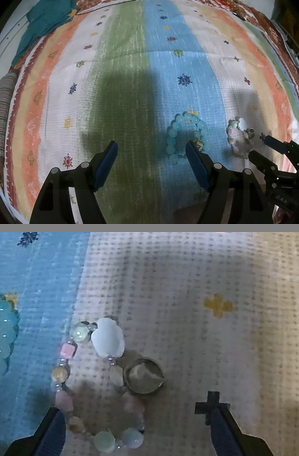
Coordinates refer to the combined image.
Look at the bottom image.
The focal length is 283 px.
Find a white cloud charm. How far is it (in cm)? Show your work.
Position in the image: (108, 337)
Opposite edges: (107, 317), (107, 357)
Apparent span = 357 − 317 = 40 px
True span ≈ 2.2 cm
Distance = focal length × true span / apparent span = 283 × 2.2 / 40 = 15.6 cm
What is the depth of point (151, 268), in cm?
16.2
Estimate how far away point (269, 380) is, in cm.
13.0
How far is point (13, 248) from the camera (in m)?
0.196
